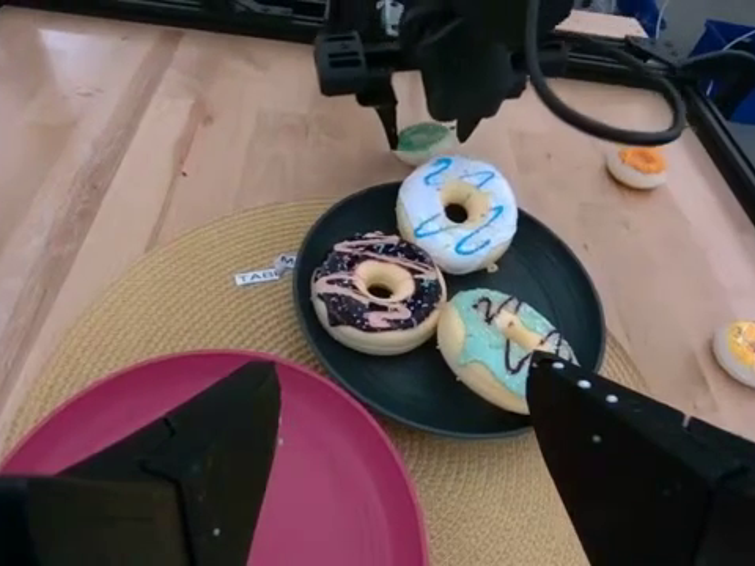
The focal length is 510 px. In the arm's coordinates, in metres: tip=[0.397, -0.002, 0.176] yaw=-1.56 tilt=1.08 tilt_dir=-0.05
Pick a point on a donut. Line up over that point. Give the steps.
Donut: pixel (420, 145)
Where the gripper would land: below the image
Gap right in the image ≈ 0.057 m
Gap up in the image ≈ 0.315 m
Image right, in the arm's axes = (cos(yaw), sin(yaw)) = (cos(-1.56), sin(-1.56)) = (0.011, -1.000)
Image up, in the arm's axes = (-sin(yaw), cos(yaw)) = (1.000, 0.011)
Move = gap right * image right + gap up * image up = 0.057 * (0.011, -1.000) + 0.315 * (1.000, 0.011) = (0.316, -0.054) m
Target = tip + move = (0.397, -0.002) + (0.316, -0.054) = (0.713, -0.056) m
Distance to move = sqrt(0.316^2 + (-0.054)^2) = 0.321 m
Lined up before the move (within 0.02 m)? 0.321 >= 0.02, so no
